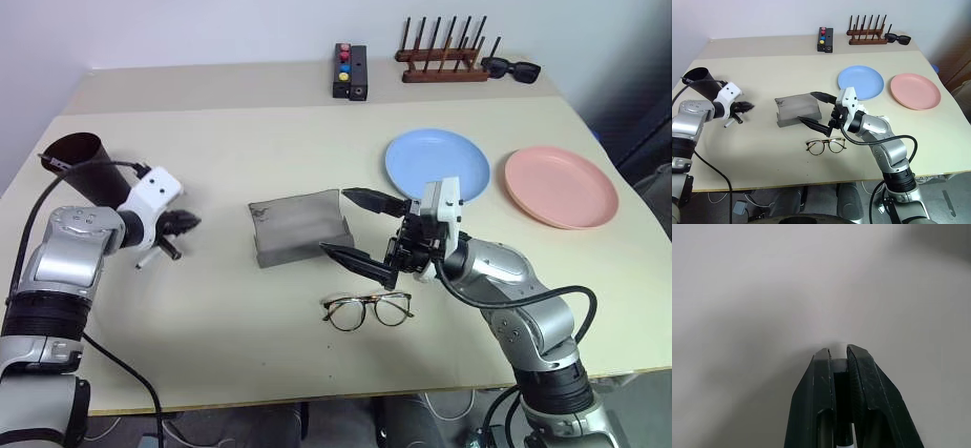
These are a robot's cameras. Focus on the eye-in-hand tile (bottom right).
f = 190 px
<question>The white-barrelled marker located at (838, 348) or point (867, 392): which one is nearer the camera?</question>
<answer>The nearer one is point (867, 392).</answer>
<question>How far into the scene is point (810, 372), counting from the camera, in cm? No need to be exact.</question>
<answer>The camera is 7 centimetres from point (810, 372).</answer>
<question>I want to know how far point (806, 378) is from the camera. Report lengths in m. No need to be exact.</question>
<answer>Somewhere near 0.07 metres.</answer>
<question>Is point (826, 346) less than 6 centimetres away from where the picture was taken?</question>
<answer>No</answer>
